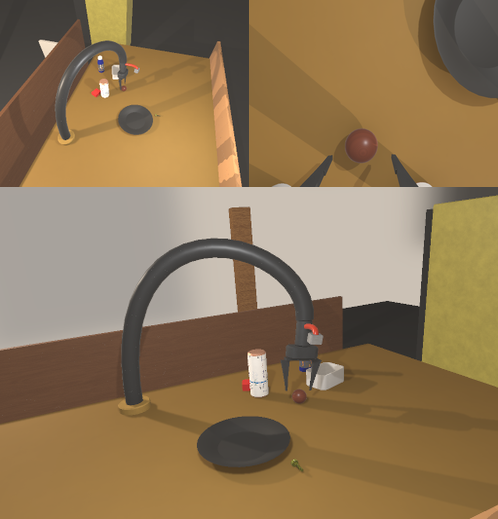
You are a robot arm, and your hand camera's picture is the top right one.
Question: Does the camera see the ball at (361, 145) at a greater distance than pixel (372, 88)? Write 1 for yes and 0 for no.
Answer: 0

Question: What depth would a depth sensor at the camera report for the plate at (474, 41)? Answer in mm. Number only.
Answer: 207

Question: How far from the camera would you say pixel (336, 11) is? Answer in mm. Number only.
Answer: 175

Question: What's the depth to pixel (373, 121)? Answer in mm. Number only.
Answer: 192

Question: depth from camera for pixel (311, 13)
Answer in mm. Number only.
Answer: 170

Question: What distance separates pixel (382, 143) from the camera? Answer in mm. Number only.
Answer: 196

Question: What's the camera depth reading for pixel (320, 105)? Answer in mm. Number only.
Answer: 179

